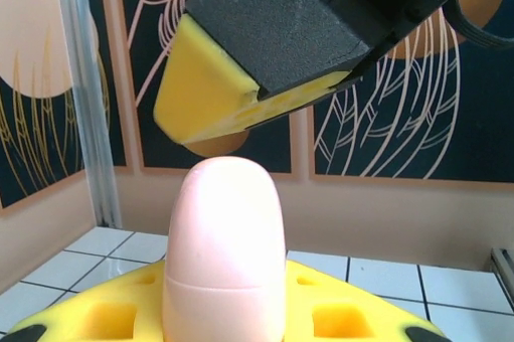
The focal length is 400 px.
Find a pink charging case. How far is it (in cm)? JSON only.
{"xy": [223, 267], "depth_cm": 5.8}
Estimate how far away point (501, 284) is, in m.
0.54
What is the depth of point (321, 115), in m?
0.68
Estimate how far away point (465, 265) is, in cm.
64.5
